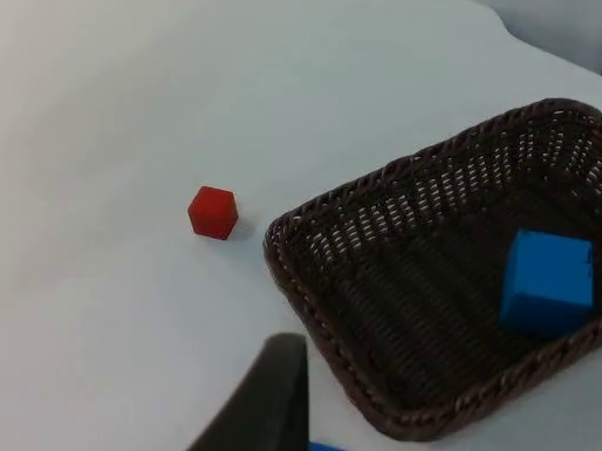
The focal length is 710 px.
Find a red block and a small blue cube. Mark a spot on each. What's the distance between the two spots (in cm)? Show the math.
Red block: at (212, 211), depth ≈ 56.4 cm
Small blue cube: at (547, 292), depth ≈ 46.2 cm
Difference in the image plane ≈ 23.9 cm
Depth difference = 56.4 - 46.2 = 10.2 cm
Distance = √(difference in the image plane² + depth difference²) = √(23.9² + 10.2²) = 26.0 cm
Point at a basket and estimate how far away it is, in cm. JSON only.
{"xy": [387, 264], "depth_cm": 54.7}
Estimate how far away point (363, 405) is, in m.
0.41
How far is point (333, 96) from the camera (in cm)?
69.5
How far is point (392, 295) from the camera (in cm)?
52.8
